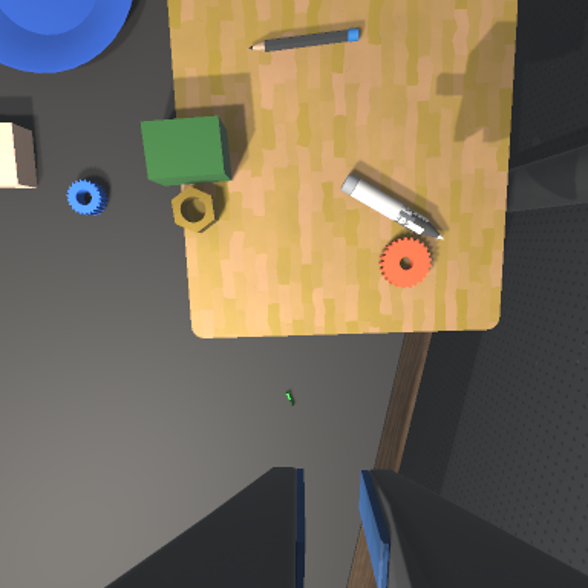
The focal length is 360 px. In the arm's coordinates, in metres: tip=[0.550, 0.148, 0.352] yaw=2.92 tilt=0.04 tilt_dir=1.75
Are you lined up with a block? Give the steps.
Block: pixel (186, 150)
Going straight down, the gripper lands at: (302, 298)
Gap right in the image ≈ -0.109 m
Gap up in the image ≈ 0.136 m
Image right, in the arm's axes = (cos(yaw), sin(yaw)) = (cos(2.92), sin(2.92)) = (-0.976, 0.220)
Image up, in the arm's axes = (-sin(yaw), cos(yaw)) = (-0.220, -0.976)
Move = gap right × image right + gap up × image up = -0.109 × (-0.976, 0.220) + 0.136 × (-0.220, -0.976) = (0.076, -0.157) m
Goal = tip + move = (0.550, 0.148) + (0.076, -0.157) = (0.626, -0.009) m
Length of the move = √(0.076² + (-0.157)²) = 0.174 m
Lined up (within 0.02 m)? 0.174 ≥ 0.02, so no
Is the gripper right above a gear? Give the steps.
Gear: pixel (414, 267)
Going straight down, the gripper lands at: (302, 298)
Gap right in the image ≈ 0.112 m
Gap up in the image ≈ 0.038 m
Image right, in the arm's axes = (cos(yaw), sin(yaw)) = (cos(2.92), sin(2.92)) = (-0.976, 0.220)
Image up, in the arm's axes = (-sin(yaw), cos(yaw)) = (-0.220, -0.976)
Move = gap right × image right + gap up × image up = 0.112 × (-0.976, 0.220) + 0.038 × (-0.220, -0.976) = (-0.118, -0.012) m
Goal = tip + move = (0.550, 0.148) + (-0.118, -0.012) = (0.432, 0.136) m
Length of the move = √((-0.118)² + (-0.012)²) = 0.119 m
Lined up (within 0.02 m)? 0.119 ≥ 0.02, so no
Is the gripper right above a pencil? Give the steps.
Pencil: pixel (308, 40)
Going straight down, the gripper lands at: (302, 298)
Gap right in the image ≈ -0.002 m
Gap up in the image ≈ 0.247 m
Image right, in the arm's axes = (cos(yaw), sin(yaw)) = (cos(2.92), sin(2.92)) = (-0.976, 0.220)
Image up, in the arm's axes = (-sin(yaw), cos(yaw)) = (-0.220, -0.976)
Move = gap right × image right + gap up × image up = -0.002 × (-0.976, 0.220) + 0.247 × (-0.220, -0.976) = (-0.052, -0.242) m
Goal = tip + move = (0.550, 0.148) + (-0.052, -0.242) = (0.498, -0.094) m
Length of the move = √((-0.052)² + (-0.242)²) = 0.248 m
Lined up (within 0.02 m)? 0.248 ≥ 0.02, so no
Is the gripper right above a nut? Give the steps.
Nut: pixel (182, 210)
Going straight down, the gripper lands at: (302, 298)
Gap right in the image ≈ -0.121 m
Gap up in the image ≈ 0.087 m
Image right, in the arm's axes = (cos(yaw), sin(yaw)) = (cos(2.92), sin(2.92)) = (-0.976, 0.220)
Image up, in the arm's axes = (-sin(yaw), cos(yaw)) = (-0.220, -0.976)
Move = gap right × image right + gap up × image up = -0.121 × (-0.976, 0.220) + 0.087 × (-0.220, -0.976) = (0.099, -0.112) m
Goal = tip + move = (0.550, 0.148) + (0.099, -0.112) = (0.649, 0.036) m
Length of the move = √(0.099² + (-0.112)²) = 0.149 m
Lined up (within 0.02 m)? 0.149 ≥ 0.02, so no
